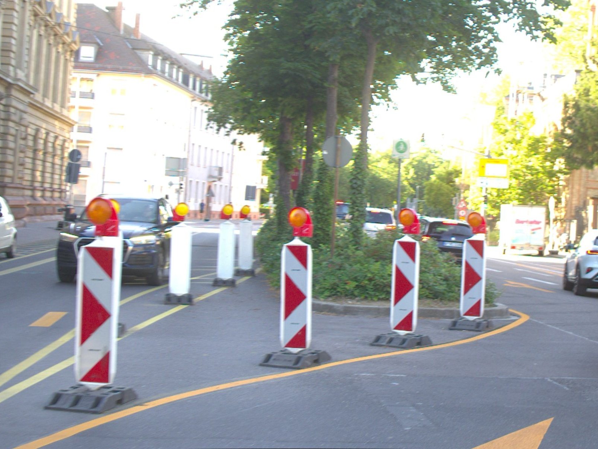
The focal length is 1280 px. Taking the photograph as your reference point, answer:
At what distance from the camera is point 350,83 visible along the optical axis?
31.6 meters

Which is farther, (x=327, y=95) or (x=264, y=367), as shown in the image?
(x=327, y=95)

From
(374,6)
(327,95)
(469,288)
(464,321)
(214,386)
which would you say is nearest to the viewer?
(214,386)

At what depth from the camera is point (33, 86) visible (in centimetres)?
5095

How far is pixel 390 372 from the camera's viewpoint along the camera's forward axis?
1195 centimetres

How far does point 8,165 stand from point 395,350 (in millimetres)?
36958

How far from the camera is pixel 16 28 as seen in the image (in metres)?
49.4

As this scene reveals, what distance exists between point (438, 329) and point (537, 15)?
582 cm

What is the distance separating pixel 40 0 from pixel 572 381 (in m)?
43.8

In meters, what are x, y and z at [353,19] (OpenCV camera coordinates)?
(0.95, -3.57, 22.49)

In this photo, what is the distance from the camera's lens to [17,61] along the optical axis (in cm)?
4943

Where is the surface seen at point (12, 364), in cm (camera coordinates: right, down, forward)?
(-258, 125, 1156)

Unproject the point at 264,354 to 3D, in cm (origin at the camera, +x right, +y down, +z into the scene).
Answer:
(-35, 129, 1278)

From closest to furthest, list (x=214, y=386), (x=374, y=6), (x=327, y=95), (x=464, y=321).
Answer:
(x=214, y=386) → (x=464, y=321) → (x=374, y=6) → (x=327, y=95)

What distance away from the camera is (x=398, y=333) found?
14640 millimetres

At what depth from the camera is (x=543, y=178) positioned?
247 feet

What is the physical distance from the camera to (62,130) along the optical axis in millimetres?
67610

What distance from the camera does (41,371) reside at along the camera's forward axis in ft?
36.3

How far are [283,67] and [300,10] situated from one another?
5.11ft

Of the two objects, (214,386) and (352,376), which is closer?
(214,386)

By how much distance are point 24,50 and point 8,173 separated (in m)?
4.92

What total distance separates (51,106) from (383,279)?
148 feet

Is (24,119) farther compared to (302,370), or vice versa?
(24,119)
